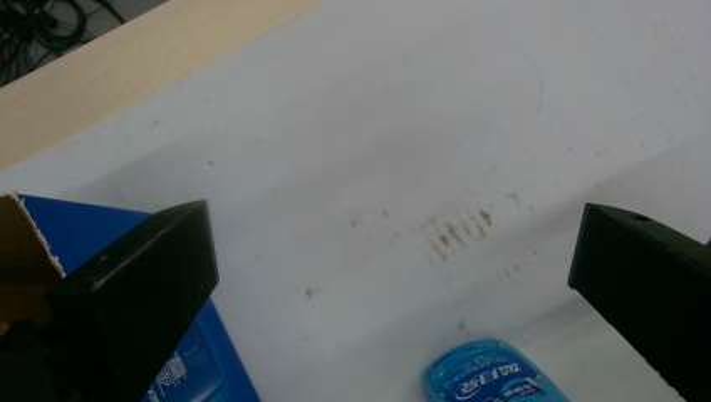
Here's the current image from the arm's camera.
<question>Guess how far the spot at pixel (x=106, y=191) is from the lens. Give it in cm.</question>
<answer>34.9 cm</answer>
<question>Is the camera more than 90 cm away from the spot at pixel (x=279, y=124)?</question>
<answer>No</answer>
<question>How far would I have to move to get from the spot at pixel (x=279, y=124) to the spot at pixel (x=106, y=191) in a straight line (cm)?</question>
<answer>17.9 cm</answer>
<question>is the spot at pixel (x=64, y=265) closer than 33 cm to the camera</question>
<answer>Yes</answer>
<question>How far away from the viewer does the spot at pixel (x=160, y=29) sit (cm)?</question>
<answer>38.4 cm</answer>
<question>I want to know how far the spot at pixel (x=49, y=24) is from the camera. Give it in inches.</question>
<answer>42.5 in</answer>
